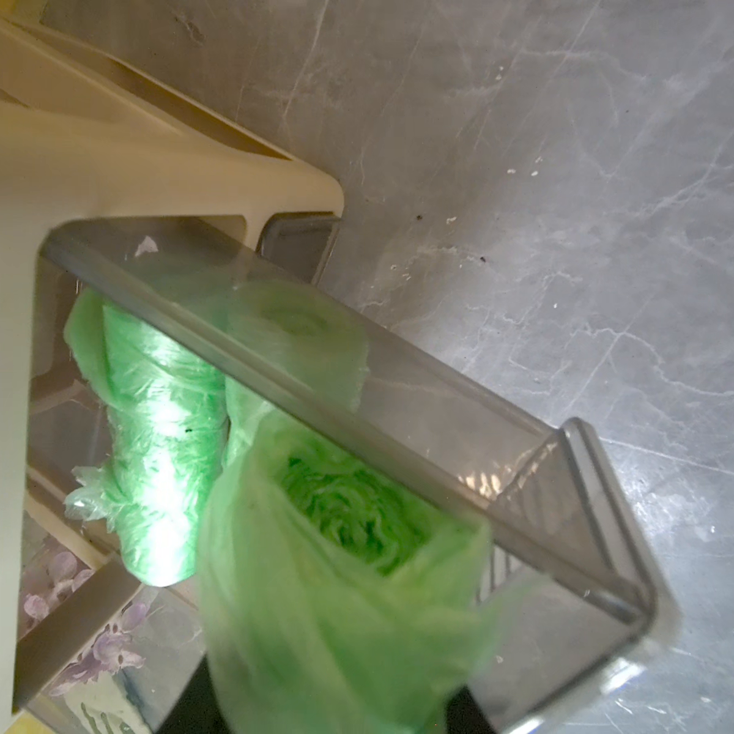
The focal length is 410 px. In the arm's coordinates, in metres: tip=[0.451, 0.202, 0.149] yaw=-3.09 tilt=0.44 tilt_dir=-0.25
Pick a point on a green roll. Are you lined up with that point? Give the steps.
Green roll: at (161, 391)
Spot straight below the gripper: (432, 385)
Gap right in the picture ≈ -0.057 m
Gap up in the picture ≈ 0.035 m
Picture right, in the arm's axes = (cos(yaw), sin(yaw)) = (cos(-3.09), sin(-3.09)) = (-0.999, -0.052)
Picture up, in the arm's axes = (-sin(yaw), cos(yaw)) = (0.052, -0.999)
Move = gap right × picture right + gap up × picture up = -0.057 × (-0.999, -0.052) + 0.035 × (0.052, -0.999) = (0.059, -0.032) m
New position = tip + move = (0.451, 0.202) + (0.059, -0.032) = (0.510, 0.170) m
Distance to move = √(0.059² + (-0.032)²) = 0.067 m
Lined up (within 0.02 m)? 0.067 ≥ 0.02, so no
